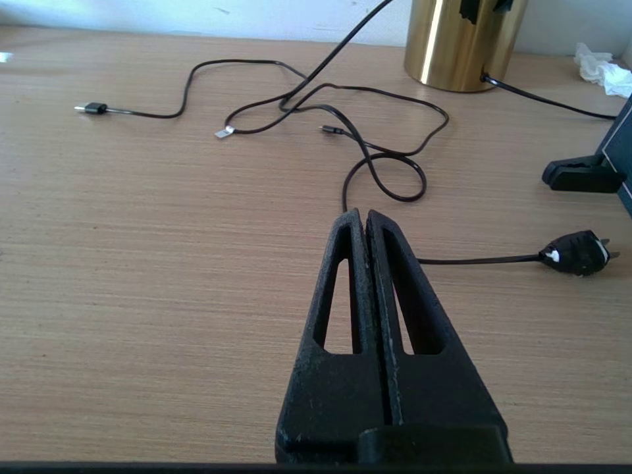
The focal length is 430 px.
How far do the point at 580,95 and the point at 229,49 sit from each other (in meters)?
0.421

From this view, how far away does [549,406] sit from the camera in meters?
0.244

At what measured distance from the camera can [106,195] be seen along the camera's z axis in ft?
1.173

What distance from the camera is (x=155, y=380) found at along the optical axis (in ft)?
0.824

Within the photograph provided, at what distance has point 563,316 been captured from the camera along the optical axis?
0.285 meters

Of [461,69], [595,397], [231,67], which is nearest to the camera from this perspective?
[595,397]

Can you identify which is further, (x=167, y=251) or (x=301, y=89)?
(x=301, y=89)

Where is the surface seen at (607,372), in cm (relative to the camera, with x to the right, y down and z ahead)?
(18.1, 8.4, 25.9)

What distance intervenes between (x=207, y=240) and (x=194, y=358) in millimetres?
96

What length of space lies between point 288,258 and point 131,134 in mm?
219

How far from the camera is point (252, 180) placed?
0.372 meters

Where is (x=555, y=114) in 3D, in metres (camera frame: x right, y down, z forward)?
(0.256, -0.131, 0.451)

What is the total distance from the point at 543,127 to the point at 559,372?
27.8 cm

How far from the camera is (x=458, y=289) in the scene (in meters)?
0.299

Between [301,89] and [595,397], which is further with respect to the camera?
[301,89]

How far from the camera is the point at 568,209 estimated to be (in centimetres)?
35.7

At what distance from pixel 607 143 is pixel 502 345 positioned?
246 mm

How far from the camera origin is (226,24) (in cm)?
55.4

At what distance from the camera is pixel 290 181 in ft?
1.219

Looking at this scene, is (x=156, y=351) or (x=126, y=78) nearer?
(x=156, y=351)

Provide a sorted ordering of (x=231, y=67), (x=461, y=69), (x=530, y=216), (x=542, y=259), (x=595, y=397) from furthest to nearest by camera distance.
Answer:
1. (x=231, y=67)
2. (x=461, y=69)
3. (x=530, y=216)
4. (x=542, y=259)
5. (x=595, y=397)

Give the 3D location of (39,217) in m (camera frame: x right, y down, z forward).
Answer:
(-0.218, -0.015, 0.340)

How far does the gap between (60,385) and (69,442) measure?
3.5cm
